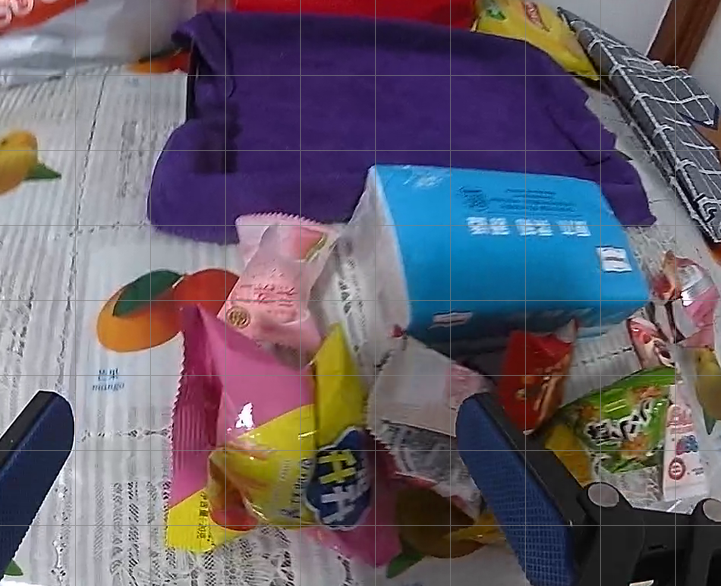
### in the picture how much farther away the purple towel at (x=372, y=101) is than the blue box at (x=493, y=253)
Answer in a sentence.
The purple towel at (x=372, y=101) sits 13.6 centimetres further back.

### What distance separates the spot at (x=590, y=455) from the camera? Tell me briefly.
Around 22.0 centimetres.

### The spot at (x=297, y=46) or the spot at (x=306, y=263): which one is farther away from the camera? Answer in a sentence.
The spot at (x=297, y=46) is further.

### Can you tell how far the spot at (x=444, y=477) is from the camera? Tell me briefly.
Depth: 16.7 centimetres.

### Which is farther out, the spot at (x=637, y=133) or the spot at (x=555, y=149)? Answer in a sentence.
That's the spot at (x=637, y=133).

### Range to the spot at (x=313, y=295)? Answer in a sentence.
The depth is 24.6 centimetres.

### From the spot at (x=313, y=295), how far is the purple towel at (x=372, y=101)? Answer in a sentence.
I'd say 18.3 centimetres.

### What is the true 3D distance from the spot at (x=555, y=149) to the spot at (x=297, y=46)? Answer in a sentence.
That's roughly 23.7 centimetres.

